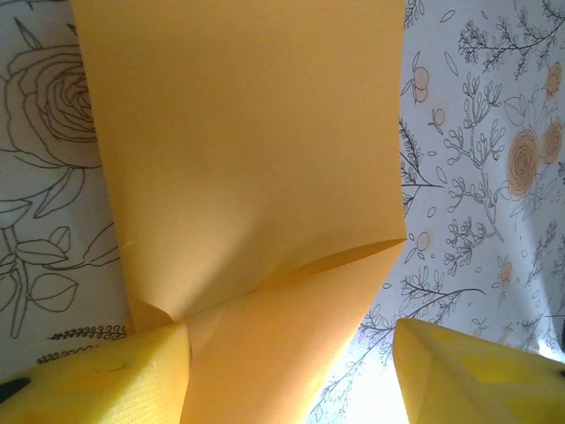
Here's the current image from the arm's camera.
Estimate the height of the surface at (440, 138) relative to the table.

It's 0.000 m up.

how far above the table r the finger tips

The tips are 0.020 m up.

